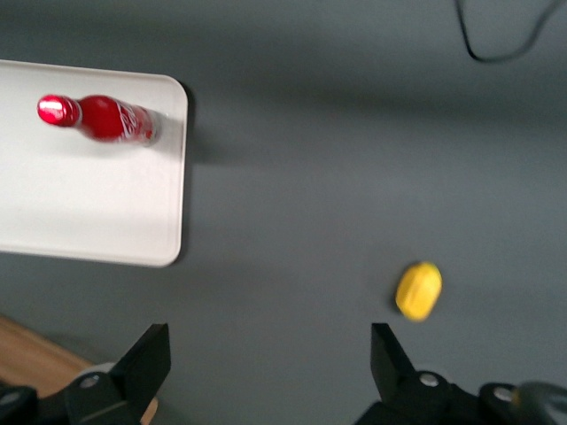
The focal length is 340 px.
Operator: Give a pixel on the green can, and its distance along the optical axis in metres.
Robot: No green can visible.
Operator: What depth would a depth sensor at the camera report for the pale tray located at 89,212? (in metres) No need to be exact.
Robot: ~0.49 m.
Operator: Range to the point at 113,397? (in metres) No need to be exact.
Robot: ~0.10 m.
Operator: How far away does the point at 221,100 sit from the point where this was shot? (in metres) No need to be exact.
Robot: ~0.47 m.
